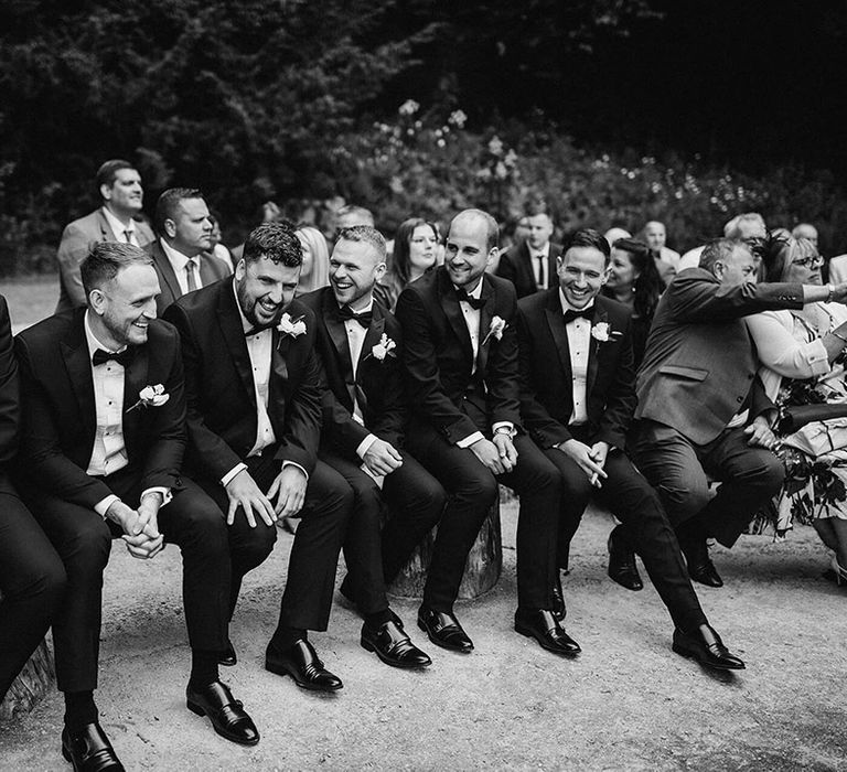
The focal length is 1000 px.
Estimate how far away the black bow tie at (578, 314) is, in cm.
498.8
